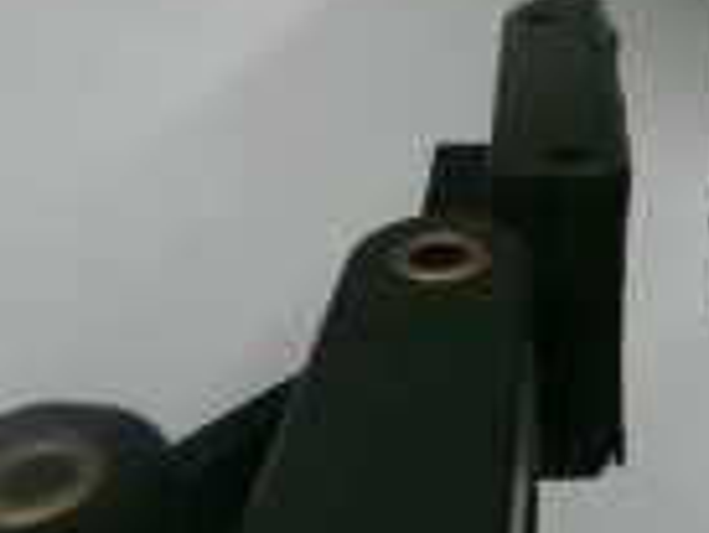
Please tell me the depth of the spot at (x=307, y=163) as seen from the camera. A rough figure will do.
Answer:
approximately 19 cm
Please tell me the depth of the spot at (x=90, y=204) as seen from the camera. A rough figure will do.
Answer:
approximately 19 cm
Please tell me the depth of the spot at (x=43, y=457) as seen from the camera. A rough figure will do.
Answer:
approximately 7 cm
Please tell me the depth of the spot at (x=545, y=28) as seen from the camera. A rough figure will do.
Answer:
approximately 10 cm
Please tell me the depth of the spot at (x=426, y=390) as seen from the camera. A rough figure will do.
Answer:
approximately 7 cm
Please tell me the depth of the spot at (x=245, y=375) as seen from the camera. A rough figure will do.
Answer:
approximately 18 cm
